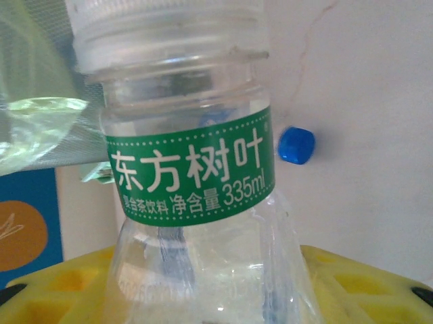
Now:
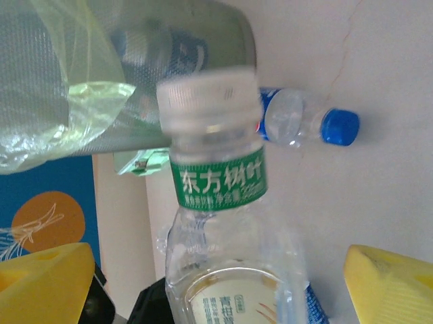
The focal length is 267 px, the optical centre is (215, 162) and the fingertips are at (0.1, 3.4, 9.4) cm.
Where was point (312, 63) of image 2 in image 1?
[272, 78]
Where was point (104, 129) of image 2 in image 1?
[55, 144]
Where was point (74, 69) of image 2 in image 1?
[14, 83]
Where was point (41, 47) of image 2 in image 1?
out of view
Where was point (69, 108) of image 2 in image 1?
[11, 125]
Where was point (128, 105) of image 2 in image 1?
[82, 119]
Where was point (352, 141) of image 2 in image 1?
[308, 159]
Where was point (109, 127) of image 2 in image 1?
[61, 142]
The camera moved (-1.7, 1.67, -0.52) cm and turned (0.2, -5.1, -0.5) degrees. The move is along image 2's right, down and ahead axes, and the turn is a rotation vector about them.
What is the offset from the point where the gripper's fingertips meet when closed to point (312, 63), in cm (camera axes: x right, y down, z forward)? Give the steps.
In image 1: (272, 78)
Lens distortion: small
Without the rotation = (272, 78) rotated by (-0.2, 5.1, 0.5) degrees = (298, 78)
Parallax in y = 78 − 63 = 15 px
Pixels from centre = 78 − 162 = -84 px
Depth = (focal length × move down − pixels from centre × move ahead) ÷ parallax = (267 × 1.67 − (-84) × (-0.52)) ÷ 15 = (445.89 − 43.68) ÷ 15 = 402.21 ÷ 15 = 26.8 cm
Right of the camera ≈ 9.9 cm
Down from the camera ≈ -10.0 cm
Offset = (right, down, depth) − fingertips = (9.9, -10.0, 26.8) − (0.1, 3.4, 9.4) = (9.8, -13.4, 17.4) cm
Is that point where the fingertips would close? no
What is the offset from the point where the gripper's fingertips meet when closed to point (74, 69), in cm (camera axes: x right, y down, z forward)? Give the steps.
In image 1: (14, 83)
Lens distortion: small
Without the rotation = (14, 83) rotated by (-0.2, 5.1, 0.5) degrees = (50, 87)
Parallax in x = 50 − 74 = -24 px
Pixels from centre = 50 − 215 = -165 px
Depth = (focal length × move right − pixels from centre × move ahead) ÷ parallax = (267 × (-1.7) − (-165) × (-0.52)) ÷ (-24) = (-453.9 − 85.8) ÷ (-24) = -539.7 ÷ (-24) = 22.5 cm
Right of the camera = (x − centre x) × depth ÷ focal length = (74 − 215) × 22.5 ÷ 267 = -11.9 cm
Down from the camera = (y − centre y) × depth ÷ focal length = (69 − 162) × 22.5 ÷ 267 = -7.8 cm
Offset = (right, down, depth) − fingertips = (-11.9, -7.8, 22.5) − (0.1, 3.4, 9.4) = (-12.0, -11.2, 13.1) cm
Is that point where the fingertips would close? no
